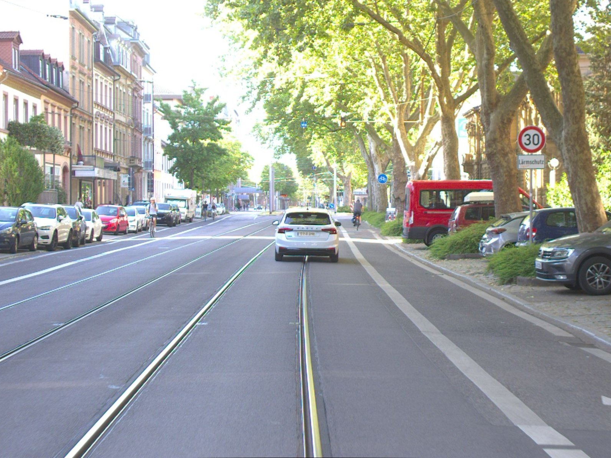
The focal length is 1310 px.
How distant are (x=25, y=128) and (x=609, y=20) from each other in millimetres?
32685

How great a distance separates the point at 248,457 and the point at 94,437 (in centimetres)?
128

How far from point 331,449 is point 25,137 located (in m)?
60.7

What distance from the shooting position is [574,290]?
25081 millimetres

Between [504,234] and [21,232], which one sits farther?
[21,232]

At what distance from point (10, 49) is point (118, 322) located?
2272 inches

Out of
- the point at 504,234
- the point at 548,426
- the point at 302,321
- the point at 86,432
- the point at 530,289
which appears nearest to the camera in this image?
the point at 86,432

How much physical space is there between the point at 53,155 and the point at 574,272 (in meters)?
59.1

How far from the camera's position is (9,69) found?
66.6 m

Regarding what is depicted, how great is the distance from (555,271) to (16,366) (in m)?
13.9

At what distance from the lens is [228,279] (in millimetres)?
26058

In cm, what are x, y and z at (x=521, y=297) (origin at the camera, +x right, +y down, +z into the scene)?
(393, 123, 2390)

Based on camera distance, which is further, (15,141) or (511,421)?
(15,141)

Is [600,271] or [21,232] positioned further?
[21,232]

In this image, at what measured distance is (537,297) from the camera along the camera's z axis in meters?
23.6

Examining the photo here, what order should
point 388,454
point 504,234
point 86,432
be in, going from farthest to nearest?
point 504,234
point 86,432
point 388,454

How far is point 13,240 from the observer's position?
41136 millimetres

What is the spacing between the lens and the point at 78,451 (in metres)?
8.19

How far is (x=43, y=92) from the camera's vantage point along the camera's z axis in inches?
2983

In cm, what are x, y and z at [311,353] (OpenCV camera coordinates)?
(6, 130, 1368)

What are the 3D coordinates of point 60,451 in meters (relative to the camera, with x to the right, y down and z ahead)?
(-1.54, 1.39, 8.23)

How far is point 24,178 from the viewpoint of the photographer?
6623 centimetres

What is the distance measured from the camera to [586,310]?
21.0 metres
